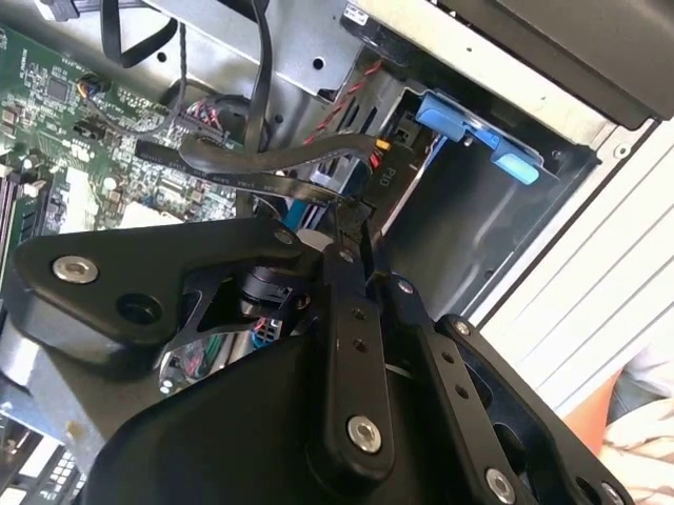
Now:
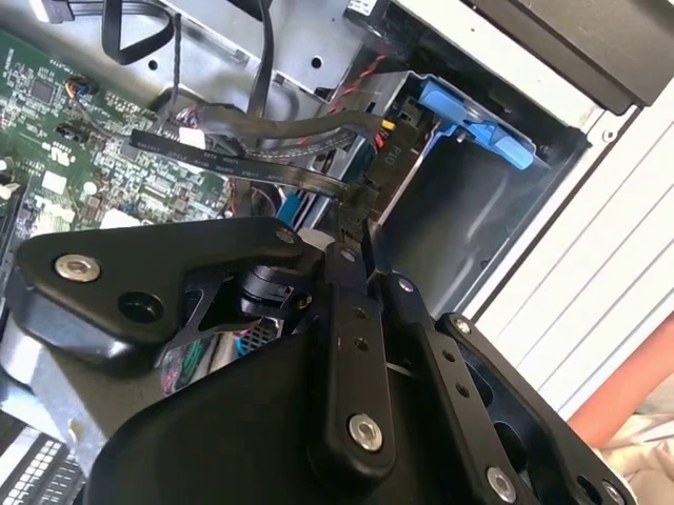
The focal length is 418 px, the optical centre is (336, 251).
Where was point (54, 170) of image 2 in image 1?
[75, 166]
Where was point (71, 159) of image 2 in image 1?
[90, 155]
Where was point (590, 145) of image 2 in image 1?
[600, 162]
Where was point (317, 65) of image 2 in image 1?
[319, 66]
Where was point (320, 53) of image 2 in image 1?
[322, 53]
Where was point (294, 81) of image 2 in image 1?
[296, 83]
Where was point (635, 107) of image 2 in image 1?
[652, 121]
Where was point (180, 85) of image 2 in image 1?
[189, 77]
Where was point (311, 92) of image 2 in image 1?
[314, 93]
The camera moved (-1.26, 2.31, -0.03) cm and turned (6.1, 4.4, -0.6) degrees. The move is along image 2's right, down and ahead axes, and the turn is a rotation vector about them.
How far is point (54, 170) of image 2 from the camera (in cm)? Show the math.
Match in image 1: (75, 166)
Lens distortion: small
Without the rotation = (75, 166) rotated by (-6.1, -4.4, 0.6) degrees = (34, 205)
Shift in y = 205 - 170 = 35 px
Pixels from centre = 205 - 251 = -46 px
Depth = (focal length * move down - pixels from centre * move ahead) / shift = (418 * 2.31 - (-46) * (-0.03)) / 35 = (965.58 - 1.38) / 35 = 964.2 / 35 = 27.5 cm
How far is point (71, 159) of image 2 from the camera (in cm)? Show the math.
Match in image 1: (90, 155)
Lens distortion: small
Without the rotation = (90, 155) rotated by (-6.1, -4.4, 0.6) degrees = (51, 195)
Shift in y = 195 - 159 = 36 px
Pixels from centre = 195 - 251 = -56 px
Depth = (focal length * move down - pixels from centre * move ahead) / shift = (418 * 2.31 - (-56) * (-0.03)) / 36 = (965.58 - 1.68) / 36 = 963.9 / 36 = 26.8 cm
